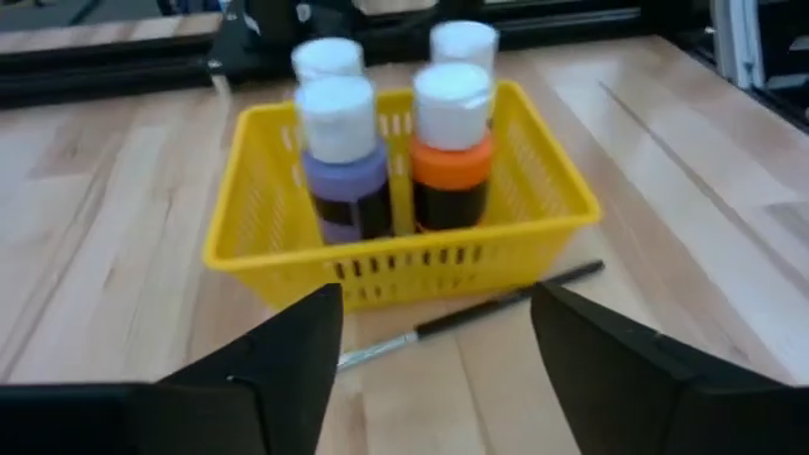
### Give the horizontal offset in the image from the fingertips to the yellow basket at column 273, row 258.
Left by 0.059 meters.

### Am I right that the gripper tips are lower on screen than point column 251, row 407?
No.

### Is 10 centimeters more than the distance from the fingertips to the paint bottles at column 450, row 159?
Yes.

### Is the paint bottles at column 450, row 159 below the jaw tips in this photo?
No.

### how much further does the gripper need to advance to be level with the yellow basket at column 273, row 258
Roughly 0.041 meters.

